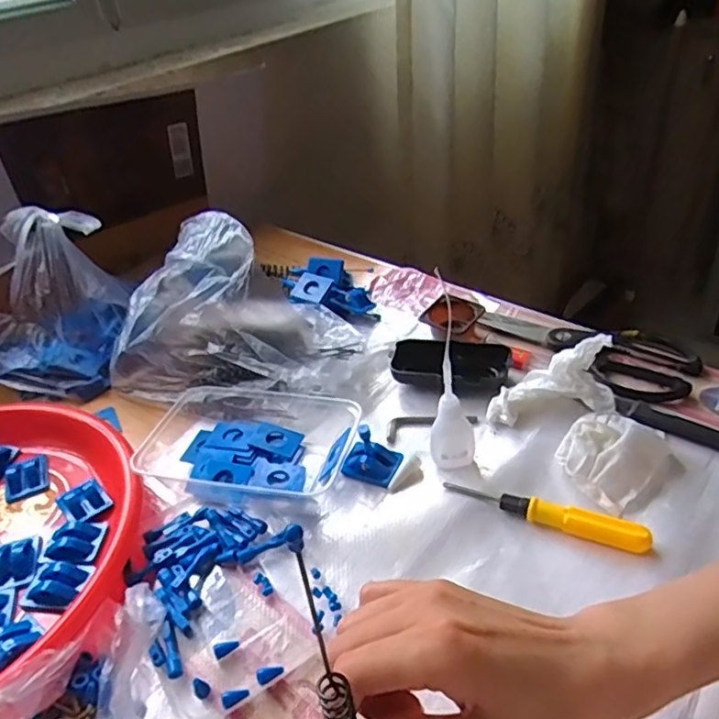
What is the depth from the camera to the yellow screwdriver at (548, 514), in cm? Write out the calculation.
Opposite edges: (444, 487), (653, 543)
True size across the view ≈ 15.4 cm
Size in the image = √((653 − 444)² + (543 − 487)²) = 216 px
Focal length ≈ 610 px
Distance = focal length × true size / size in the image = 610 × 15.4 / 216 = 43.5 cm
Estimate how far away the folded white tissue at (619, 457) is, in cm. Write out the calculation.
Opposite edges: (569, 429), (659, 490)
True size across the view ≈ 8.3 cm
Size in the image = √((659 − 569)² + (490 − 429)²) = 109 px
Distance = focal length × true size / size in the image = 610 × 8.3 / 109 = 46.4 cm
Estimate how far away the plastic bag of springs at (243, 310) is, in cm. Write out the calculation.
Opposite edges: (115, 342), (363, 342)
True size across the view ≈ 23.7 cm
Size in the image = 363 − 115 = 248 px
Distance = focal length × true size / size in the image = 610 × 23.7 / 248 = 58.3 cm
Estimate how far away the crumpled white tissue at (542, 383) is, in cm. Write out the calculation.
Opposite edges: (485, 414), (613, 396)
True size across the view ≈ 10.8 cm
Size in the image = √((613 − 485)² + (414 − 396)²) = 129 px
Distance = focal length × true size / size in the image = 610 × 10.8 / 129 = 51.1 cm
